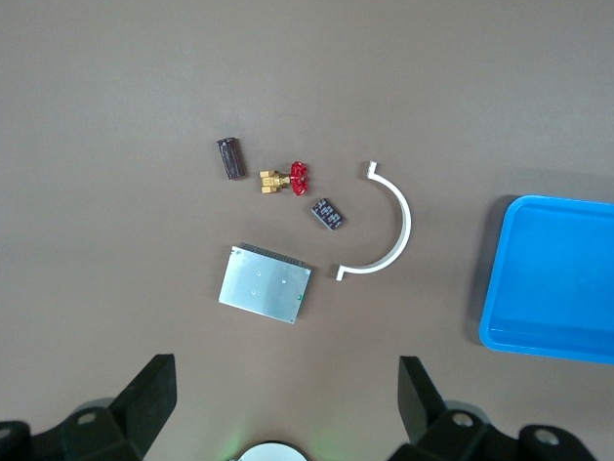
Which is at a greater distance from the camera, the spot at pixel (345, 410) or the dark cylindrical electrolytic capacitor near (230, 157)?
spot at pixel (345, 410)
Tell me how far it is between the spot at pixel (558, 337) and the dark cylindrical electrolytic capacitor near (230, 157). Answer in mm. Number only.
629
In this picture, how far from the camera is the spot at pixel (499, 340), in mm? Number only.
629
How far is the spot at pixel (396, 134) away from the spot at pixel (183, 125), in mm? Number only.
338
